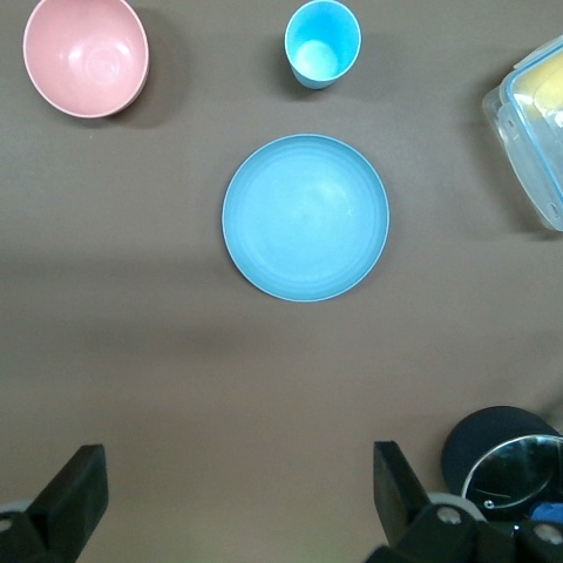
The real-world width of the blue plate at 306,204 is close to 20.1 cm.
